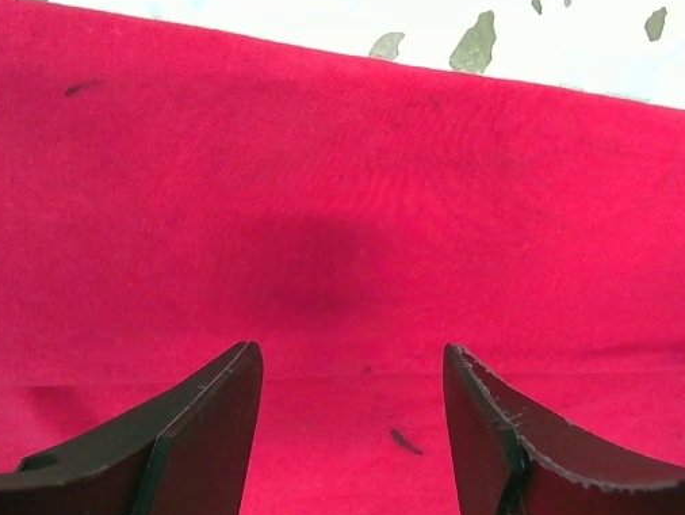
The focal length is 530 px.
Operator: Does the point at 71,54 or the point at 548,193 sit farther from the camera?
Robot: the point at 548,193
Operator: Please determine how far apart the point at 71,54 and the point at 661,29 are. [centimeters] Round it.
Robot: 21 centimetres
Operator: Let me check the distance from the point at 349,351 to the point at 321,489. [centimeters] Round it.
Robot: 7 centimetres
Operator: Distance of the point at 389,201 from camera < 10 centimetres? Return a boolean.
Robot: false
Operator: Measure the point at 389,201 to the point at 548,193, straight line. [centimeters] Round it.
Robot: 6 centimetres
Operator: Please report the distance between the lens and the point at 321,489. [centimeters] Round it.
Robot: 22 centimetres
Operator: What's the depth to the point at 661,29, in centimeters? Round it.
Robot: 19 centimetres
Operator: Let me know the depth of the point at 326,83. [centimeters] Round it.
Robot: 18 centimetres
